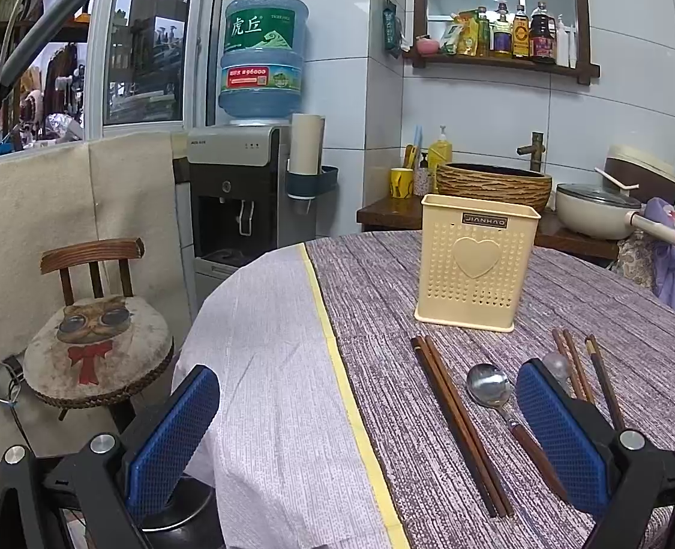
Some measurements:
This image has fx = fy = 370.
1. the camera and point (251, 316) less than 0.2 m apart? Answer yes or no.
No
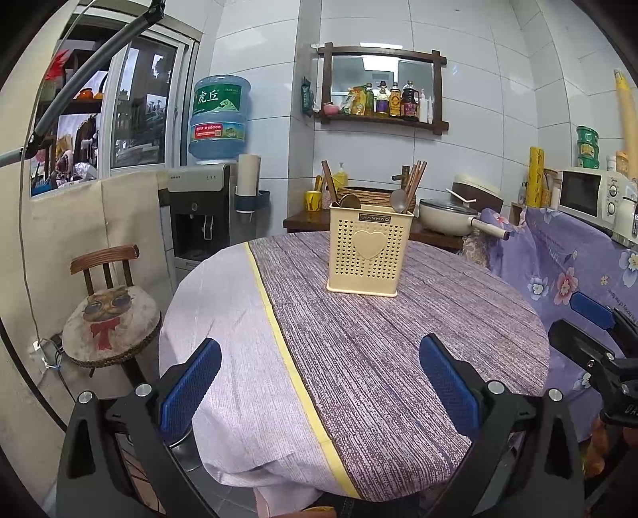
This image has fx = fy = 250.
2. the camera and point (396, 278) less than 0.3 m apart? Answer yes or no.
No
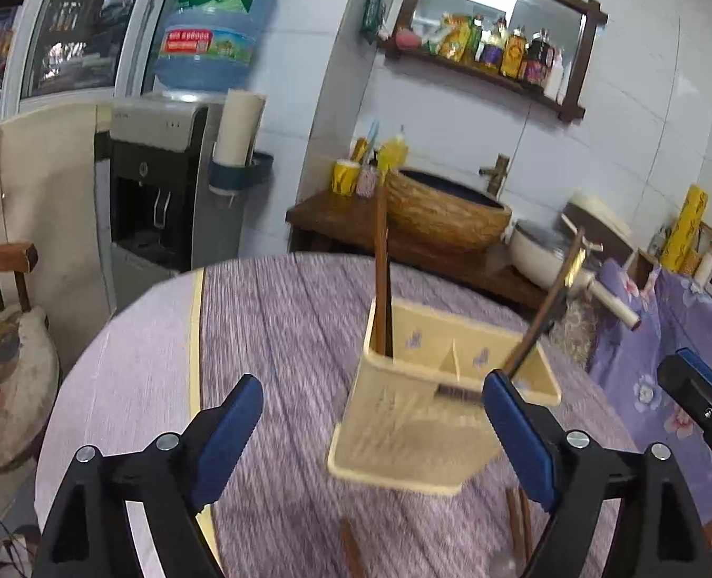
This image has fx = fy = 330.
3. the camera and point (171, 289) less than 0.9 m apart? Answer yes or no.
Yes
